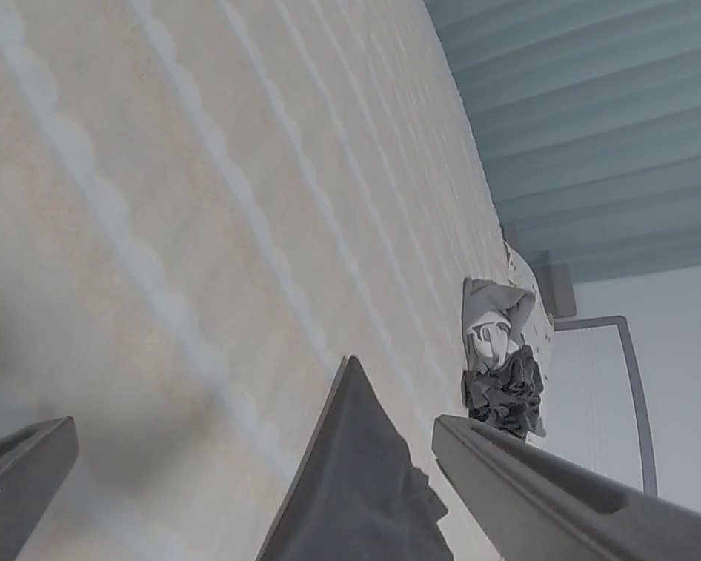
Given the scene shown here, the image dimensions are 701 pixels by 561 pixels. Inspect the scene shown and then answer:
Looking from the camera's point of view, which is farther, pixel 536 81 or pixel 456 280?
pixel 536 81

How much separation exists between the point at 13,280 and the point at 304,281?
170 mm

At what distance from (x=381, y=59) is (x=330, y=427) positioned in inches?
17.56

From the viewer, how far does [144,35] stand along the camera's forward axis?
0.466 ft

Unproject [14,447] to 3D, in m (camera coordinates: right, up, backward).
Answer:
(-0.070, -0.040, -0.061)

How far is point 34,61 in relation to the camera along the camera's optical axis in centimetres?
9.5

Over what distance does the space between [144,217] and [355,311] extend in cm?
18.9

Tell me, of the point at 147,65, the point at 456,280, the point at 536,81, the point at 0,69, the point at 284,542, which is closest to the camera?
the point at 0,69

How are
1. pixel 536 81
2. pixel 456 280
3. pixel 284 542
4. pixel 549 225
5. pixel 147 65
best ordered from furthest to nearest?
pixel 549 225 > pixel 536 81 > pixel 456 280 > pixel 284 542 > pixel 147 65

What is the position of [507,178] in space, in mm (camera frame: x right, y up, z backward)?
(699, 424, -1651)

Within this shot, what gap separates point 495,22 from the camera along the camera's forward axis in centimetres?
126.9

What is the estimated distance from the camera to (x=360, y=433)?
27.1 centimetres

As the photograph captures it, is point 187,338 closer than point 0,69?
No

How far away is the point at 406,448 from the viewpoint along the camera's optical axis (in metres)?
0.340

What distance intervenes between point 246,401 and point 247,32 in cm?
22.6

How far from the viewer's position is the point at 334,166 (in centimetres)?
29.7

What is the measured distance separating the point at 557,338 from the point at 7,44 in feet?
5.937

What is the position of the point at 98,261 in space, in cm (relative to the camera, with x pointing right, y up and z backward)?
(-9.1, 0.6, -12.1)

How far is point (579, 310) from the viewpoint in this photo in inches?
67.09

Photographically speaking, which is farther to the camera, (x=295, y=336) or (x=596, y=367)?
(x=596, y=367)

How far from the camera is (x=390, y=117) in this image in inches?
17.72

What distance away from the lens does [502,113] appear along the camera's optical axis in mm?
1480

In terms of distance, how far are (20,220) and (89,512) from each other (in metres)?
0.107
